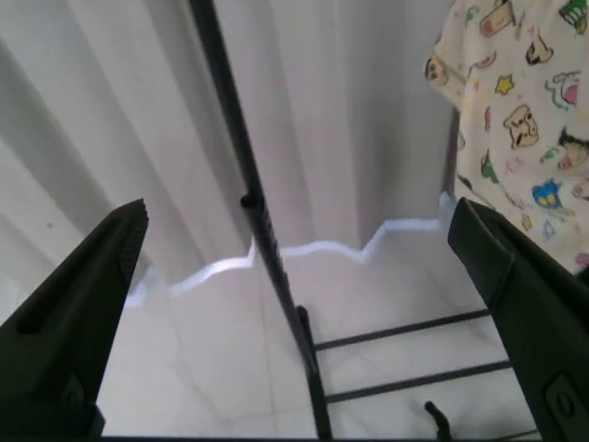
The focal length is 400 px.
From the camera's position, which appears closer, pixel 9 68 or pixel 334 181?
pixel 9 68

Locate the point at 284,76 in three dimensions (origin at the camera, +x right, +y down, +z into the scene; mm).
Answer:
(-25, -331, 921)

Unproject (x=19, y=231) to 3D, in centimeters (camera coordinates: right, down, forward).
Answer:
(-75.1, 2.8, 103.7)

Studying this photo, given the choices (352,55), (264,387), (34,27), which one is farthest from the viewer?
(264,387)

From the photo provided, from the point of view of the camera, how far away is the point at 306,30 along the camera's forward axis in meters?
0.84

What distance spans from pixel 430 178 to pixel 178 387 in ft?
3.03

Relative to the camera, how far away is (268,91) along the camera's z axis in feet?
3.11

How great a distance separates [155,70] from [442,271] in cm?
95.7

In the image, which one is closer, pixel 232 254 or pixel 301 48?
pixel 301 48

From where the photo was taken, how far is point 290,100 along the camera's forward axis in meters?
0.97

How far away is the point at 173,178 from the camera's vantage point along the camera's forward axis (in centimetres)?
105.7

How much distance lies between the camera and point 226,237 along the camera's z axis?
1.24 m

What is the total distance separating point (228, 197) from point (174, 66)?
0.40 meters

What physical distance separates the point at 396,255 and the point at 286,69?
2.191 ft

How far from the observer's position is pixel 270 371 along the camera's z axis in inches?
42.83

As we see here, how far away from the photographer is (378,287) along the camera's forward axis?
1.21 meters

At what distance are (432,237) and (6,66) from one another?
1200 millimetres

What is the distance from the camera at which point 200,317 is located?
3.936ft

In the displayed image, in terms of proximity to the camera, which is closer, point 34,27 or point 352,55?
point 34,27

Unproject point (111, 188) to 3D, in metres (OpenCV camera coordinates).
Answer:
(-0.493, -0.087, 1.044)

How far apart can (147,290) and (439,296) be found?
899 millimetres

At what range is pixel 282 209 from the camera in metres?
1.25

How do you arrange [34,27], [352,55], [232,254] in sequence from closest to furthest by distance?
1. [34,27]
2. [352,55]
3. [232,254]
